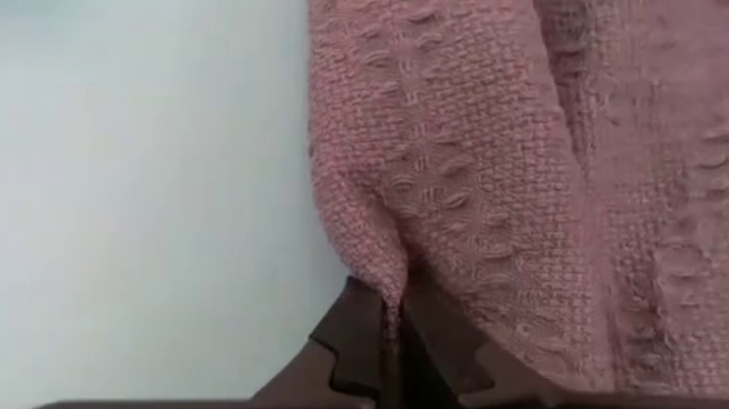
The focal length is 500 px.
Operator: Depth check: is pixel (x=488, y=208) in front of pixel (x=572, y=93) from the camera's point of view?
1: No
2: Yes
Robot: 2
Operator: How far are pixel (x=488, y=208) and pixel (x=465, y=374) from each other?
1: 3.3 centimeters
2: 4.7 centimeters
3: 2.3 centimeters
Robot: 2
Operator: If you stretched a string from pixel (x=572, y=93) straight to pixel (x=459, y=45), how long would it be?
1: 1.5 centimeters
2: 4.0 centimeters
3: 6.7 centimeters
4: 2.5 centimeters
Robot: 2
Operator: Roughly how far is pixel (x=339, y=172) from pixel (x=423, y=79) in the actual scene?
1: 0.7 centimeters
2: 1.3 centimeters
3: 2.7 centimeters
Robot: 3
Operator: what depth is pixel (x=459, y=45) at
1: 18.8 centimeters
2: 10.7 centimeters
Robot: 2
